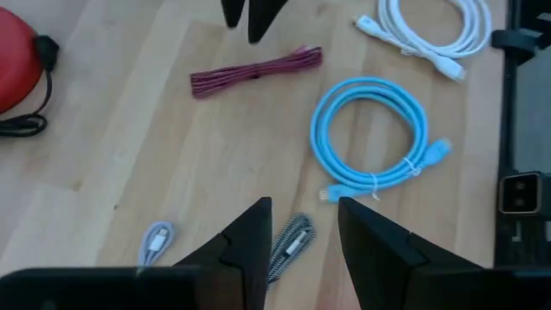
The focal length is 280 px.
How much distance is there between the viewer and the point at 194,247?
303 millimetres

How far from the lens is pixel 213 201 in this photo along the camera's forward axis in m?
0.316

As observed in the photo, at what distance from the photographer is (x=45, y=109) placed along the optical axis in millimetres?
337

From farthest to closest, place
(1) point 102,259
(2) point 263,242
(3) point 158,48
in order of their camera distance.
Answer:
(3) point 158,48 > (1) point 102,259 > (2) point 263,242

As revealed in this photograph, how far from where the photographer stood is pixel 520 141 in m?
0.348

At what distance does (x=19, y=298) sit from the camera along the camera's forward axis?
37 millimetres

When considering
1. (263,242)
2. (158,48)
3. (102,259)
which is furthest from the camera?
(158,48)

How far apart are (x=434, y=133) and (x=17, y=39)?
1.683 ft

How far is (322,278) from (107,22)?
16.48 inches

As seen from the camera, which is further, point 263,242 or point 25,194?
point 25,194

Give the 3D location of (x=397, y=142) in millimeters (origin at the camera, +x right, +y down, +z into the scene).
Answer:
(149, -15, 341)

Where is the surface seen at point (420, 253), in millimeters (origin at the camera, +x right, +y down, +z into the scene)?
(33, 22, 63)

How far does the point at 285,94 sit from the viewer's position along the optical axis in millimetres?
353

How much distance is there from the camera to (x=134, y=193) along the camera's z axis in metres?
0.316

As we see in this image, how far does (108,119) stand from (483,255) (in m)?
0.464

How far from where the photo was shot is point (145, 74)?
0.354 m

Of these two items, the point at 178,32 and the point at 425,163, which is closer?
the point at 425,163

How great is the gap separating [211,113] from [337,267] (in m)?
0.229

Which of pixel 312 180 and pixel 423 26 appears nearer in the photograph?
pixel 312 180

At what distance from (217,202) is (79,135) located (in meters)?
0.184

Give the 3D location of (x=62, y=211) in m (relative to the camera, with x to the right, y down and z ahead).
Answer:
(-0.235, 0.062, 0.308)

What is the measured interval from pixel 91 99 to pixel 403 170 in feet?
1.248

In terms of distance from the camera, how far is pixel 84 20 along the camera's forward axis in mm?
372
